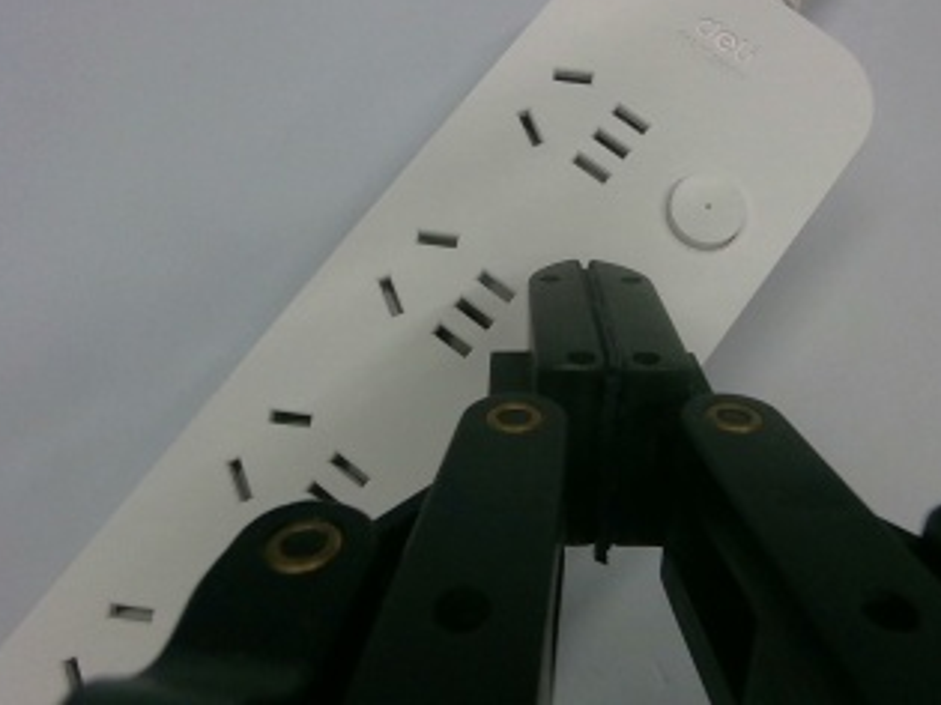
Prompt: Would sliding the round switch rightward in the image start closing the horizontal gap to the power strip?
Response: No

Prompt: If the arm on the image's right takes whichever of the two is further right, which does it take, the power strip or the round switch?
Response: The round switch

